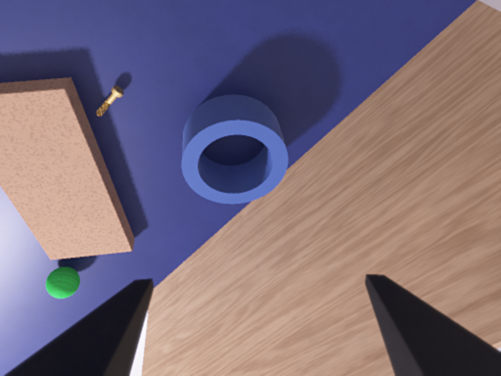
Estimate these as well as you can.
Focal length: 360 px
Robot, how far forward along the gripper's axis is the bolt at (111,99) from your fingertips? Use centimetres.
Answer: 25.7 cm
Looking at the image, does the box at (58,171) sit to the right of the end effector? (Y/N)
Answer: N
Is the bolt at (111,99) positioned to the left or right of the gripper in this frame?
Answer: left
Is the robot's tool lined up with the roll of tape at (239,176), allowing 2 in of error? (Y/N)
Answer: N
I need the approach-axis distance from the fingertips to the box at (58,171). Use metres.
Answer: 0.257 m
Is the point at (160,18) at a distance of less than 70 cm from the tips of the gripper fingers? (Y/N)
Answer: Y
